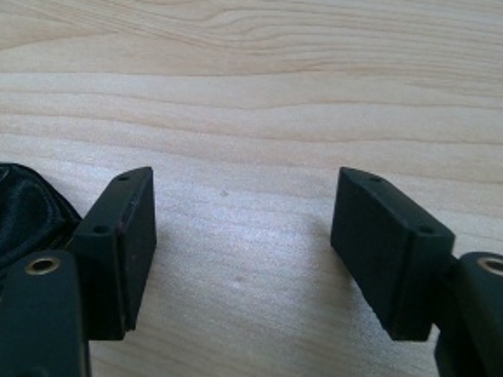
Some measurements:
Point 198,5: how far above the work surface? 0.000 m
